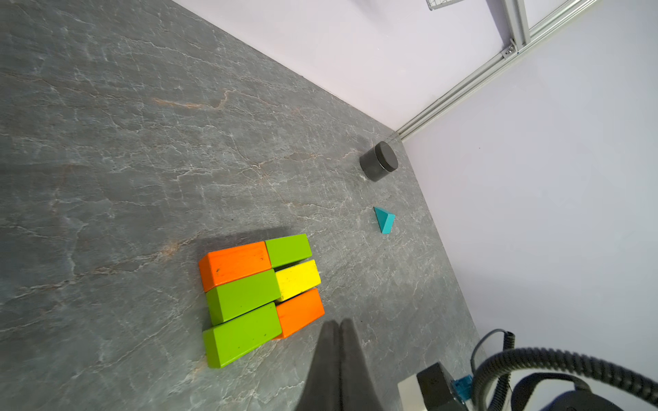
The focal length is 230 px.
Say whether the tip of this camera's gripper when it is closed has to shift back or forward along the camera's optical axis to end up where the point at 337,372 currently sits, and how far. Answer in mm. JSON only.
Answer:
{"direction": "back", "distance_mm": 26}

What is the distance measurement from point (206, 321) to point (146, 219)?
105 millimetres

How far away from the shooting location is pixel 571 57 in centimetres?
57.7

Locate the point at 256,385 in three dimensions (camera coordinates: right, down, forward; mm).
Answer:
(-73, 165, 223)

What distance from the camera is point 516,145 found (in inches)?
24.91

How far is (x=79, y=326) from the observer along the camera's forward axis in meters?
0.164

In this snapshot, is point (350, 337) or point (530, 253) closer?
point (350, 337)

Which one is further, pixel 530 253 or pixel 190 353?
pixel 530 253

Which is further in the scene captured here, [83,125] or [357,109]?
[357,109]

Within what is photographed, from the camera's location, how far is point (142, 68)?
0.890 ft

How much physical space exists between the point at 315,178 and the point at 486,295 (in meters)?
0.571

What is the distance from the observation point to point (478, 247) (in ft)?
2.144

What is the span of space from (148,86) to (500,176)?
784 mm

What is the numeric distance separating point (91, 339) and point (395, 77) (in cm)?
71.5

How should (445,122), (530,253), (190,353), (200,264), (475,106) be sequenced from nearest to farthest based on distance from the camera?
1. (190,353)
2. (200,264)
3. (530,253)
4. (475,106)
5. (445,122)

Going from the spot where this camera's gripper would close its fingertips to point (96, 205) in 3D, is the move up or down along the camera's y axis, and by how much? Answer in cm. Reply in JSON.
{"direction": "up", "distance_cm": 4.8}

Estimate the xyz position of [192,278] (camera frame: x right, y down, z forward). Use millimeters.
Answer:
(-134, 68, 221)

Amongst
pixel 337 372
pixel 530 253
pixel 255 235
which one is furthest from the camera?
pixel 530 253

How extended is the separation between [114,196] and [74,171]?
0.107 feet

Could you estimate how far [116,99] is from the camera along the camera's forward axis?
23.9 centimetres

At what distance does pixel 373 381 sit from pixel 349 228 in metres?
0.211

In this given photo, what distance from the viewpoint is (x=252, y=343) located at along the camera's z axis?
207 millimetres

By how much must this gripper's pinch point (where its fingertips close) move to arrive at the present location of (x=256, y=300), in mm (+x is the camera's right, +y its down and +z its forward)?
(-73, 39, 129)

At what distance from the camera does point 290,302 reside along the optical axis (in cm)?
24.8

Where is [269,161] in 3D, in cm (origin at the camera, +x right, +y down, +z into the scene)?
(-9.4, -5.8, 34.9)

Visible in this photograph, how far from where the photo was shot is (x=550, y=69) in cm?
60.3

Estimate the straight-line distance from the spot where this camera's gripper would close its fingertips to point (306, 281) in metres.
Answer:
0.183
